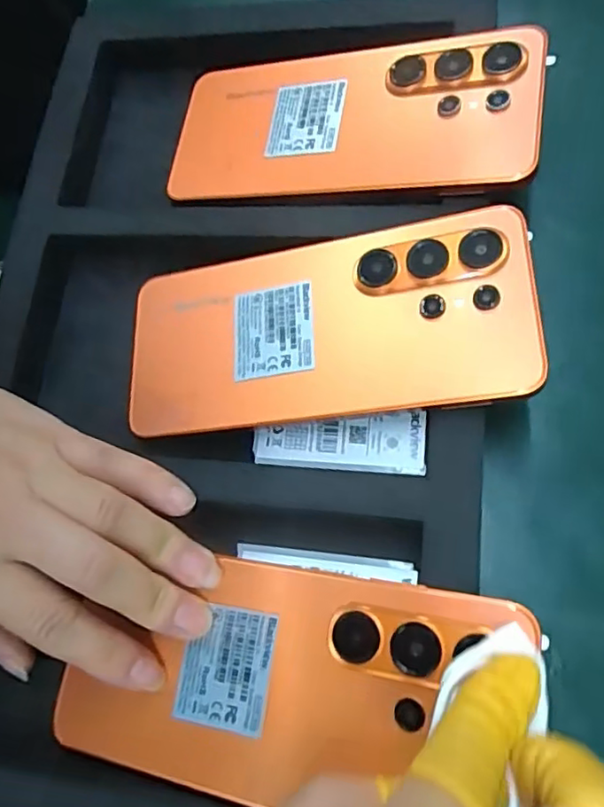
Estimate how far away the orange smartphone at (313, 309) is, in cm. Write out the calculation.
Opposite edges: (133, 349), (538, 298)
Actual size parallel to the image plane ≈ 16.8 cm
Size in the image = √((538 − 133)² + (349 − 298)²) = 408 px
Focal length ≈ 600 px
Depth = focal length × actual size ÷ size in the image = 600 × 16.8 ÷ 408 = 24.7 cm
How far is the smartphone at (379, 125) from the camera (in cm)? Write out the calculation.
Opposite edges: (180, 130), (544, 101)
Actual size parallel to the image plane ≈ 16.5 cm
Size in the image = √((544 − 180)² + (130 − 101)²) = 365 px
Depth = focal length × actual size ÷ size in the image = 600 × 16.5 ÷ 365 = 27.1 cm
